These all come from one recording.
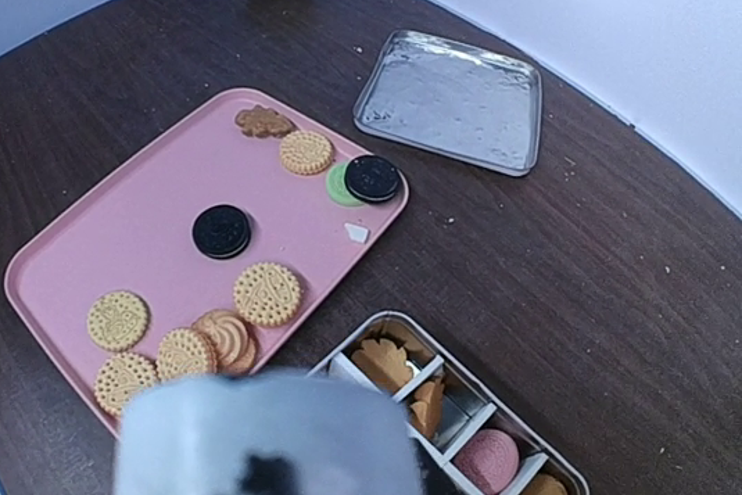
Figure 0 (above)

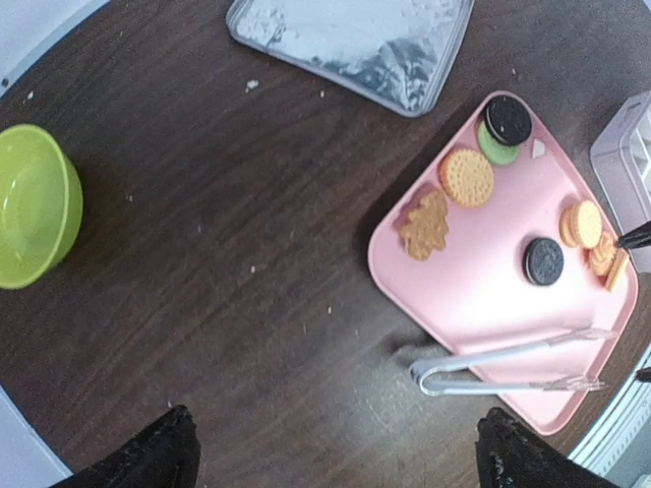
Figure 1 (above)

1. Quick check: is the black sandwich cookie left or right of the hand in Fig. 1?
Right.
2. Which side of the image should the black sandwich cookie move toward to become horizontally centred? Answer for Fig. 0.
Right.
